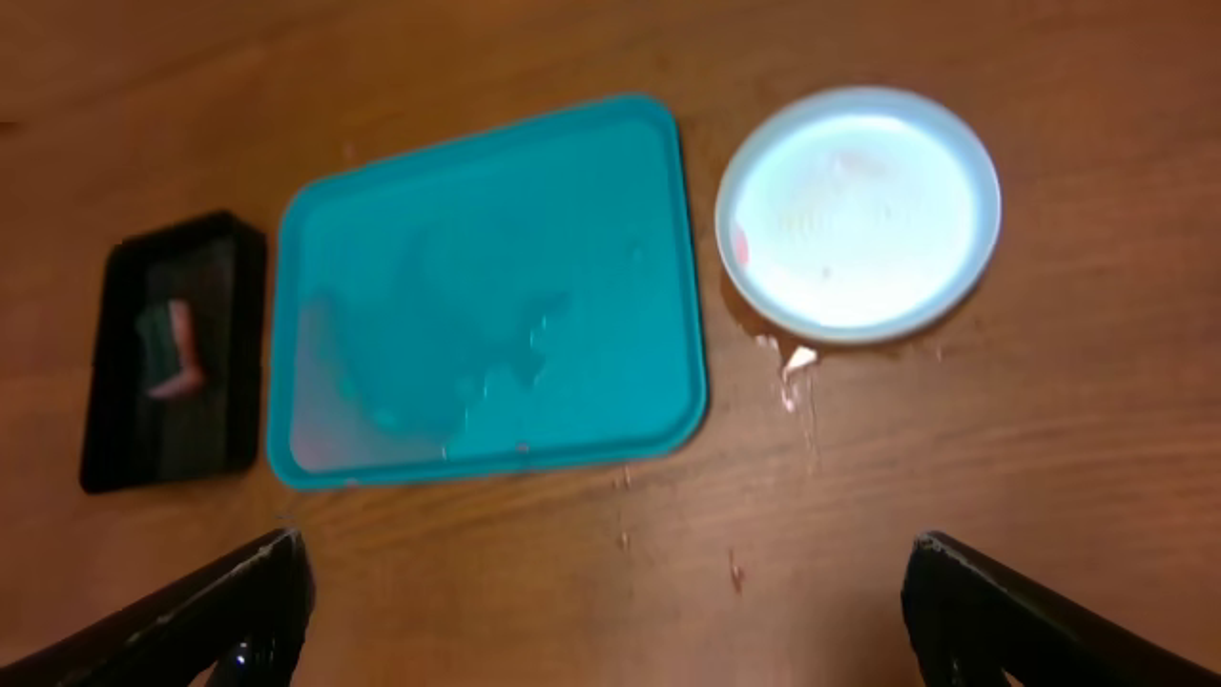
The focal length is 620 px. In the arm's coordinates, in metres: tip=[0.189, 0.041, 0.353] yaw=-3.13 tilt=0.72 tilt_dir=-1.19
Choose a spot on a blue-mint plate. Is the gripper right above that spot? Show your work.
Blue-mint plate: pixel (489, 352)
Where the gripper would land: (765, 506)
Error right in the picture ~ -0.223 m
Error up in the picture ~ 0.124 m
Picture right, in the arm's axes = (cos(yaw), sin(yaw)) = (cos(-3.13), sin(-3.13)) = (-1.000, -0.012)
Picture up, in the arm's axes = (-sin(yaw), cos(yaw)) = (0.012, -1.000)
Move = error right * picture right + error up * picture up = -0.223 * (-1.000, -0.012) + 0.124 * (0.012, -1.000) = (0.224, -0.121) m
New position = tip + move = (0.189, 0.041) + (0.224, -0.121) = (0.413, -0.080) m
Length of the move = sqrt(0.224**2 + (-0.121)**2) = 0.255 m
Lined up (within 0.02 m)? 0.255 >= 0.02, so no
